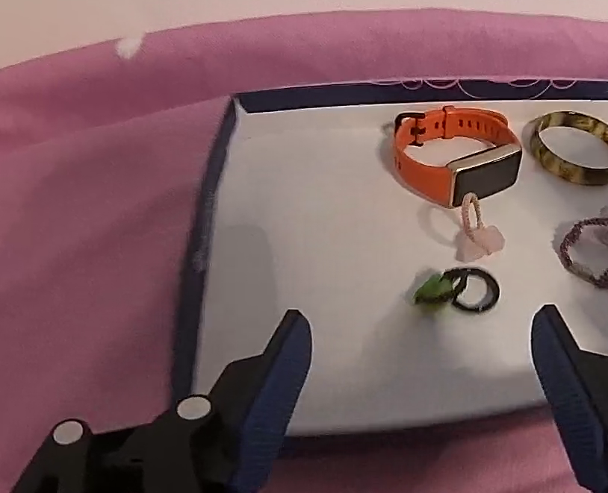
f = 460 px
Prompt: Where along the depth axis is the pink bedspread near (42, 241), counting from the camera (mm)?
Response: 231 mm.

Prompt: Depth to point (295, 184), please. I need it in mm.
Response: Somewhere near 233 mm.

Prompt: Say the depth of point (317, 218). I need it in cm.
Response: Maybe 22 cm.

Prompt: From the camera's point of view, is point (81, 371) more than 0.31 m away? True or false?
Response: False.

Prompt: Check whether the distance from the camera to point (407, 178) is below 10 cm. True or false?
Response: False.

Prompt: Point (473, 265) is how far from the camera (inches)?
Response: It's 7 in away.

